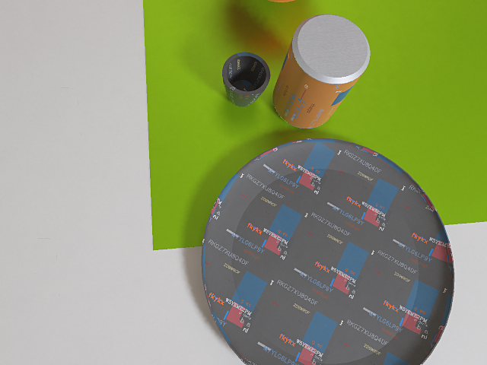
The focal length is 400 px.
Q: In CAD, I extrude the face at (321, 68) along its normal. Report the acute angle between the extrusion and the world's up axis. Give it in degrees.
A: 0
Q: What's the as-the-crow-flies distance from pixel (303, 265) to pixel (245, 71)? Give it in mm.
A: 221
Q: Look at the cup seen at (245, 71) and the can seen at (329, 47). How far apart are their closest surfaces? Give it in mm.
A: 10
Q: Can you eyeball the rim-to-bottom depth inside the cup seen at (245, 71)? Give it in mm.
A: 38
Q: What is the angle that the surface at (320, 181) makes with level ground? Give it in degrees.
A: 0
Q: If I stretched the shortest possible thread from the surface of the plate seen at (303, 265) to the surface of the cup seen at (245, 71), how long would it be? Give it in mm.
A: 56
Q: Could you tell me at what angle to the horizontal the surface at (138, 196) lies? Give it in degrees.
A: 0
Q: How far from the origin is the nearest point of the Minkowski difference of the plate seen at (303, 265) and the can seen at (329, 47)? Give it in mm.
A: 18
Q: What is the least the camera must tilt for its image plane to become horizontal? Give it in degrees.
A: 17
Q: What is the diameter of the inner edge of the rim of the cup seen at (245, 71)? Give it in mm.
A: 42
